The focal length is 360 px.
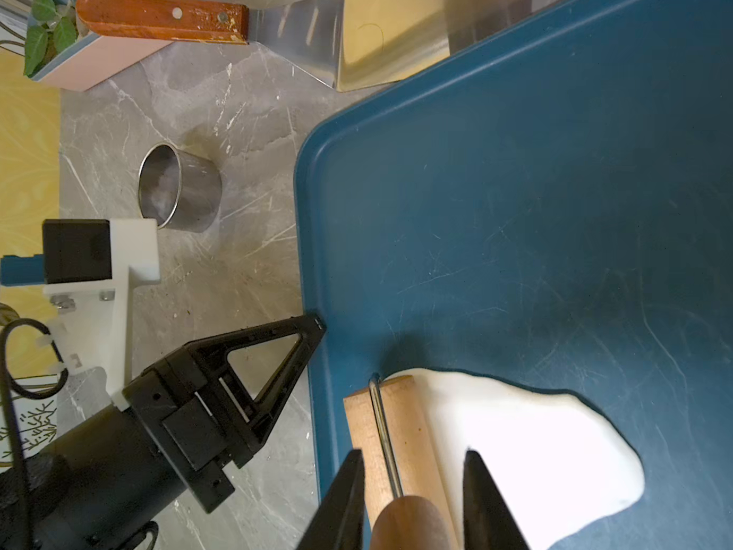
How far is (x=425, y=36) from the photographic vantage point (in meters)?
0.210

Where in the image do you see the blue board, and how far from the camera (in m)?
(604,193), 0.152 m

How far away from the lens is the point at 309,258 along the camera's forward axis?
25.0 cm

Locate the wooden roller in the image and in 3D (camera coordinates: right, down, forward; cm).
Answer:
[391, 424], at (1.4, 6.9, 18.0)

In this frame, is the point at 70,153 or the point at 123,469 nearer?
the point at 123,469

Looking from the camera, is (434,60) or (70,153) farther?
(70,153)

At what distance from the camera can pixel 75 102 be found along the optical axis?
0.485 metres

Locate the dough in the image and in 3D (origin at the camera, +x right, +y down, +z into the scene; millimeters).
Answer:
(538, 441), at (83, 74, 164)

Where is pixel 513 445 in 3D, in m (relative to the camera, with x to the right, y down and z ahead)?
(0.073, 0.078, 0.170)

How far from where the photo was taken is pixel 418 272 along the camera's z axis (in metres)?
0.204

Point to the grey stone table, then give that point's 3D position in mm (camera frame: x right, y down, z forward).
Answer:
(217, 109), at (-125, -132, 320)

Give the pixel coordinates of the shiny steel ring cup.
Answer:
(178,193)

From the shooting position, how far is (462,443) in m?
0.185

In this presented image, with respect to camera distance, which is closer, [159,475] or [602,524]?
[602,524]

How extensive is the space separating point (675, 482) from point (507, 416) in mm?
69

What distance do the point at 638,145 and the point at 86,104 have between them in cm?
56.9

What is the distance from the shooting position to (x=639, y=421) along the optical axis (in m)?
0.142

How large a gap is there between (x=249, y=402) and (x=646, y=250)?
20.9 cm

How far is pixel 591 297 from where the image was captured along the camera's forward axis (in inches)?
6.04

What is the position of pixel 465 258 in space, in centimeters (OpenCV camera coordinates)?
(5.4, -0.8, 18.8)

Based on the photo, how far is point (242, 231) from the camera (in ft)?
0.970

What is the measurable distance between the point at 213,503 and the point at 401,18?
0.265 m
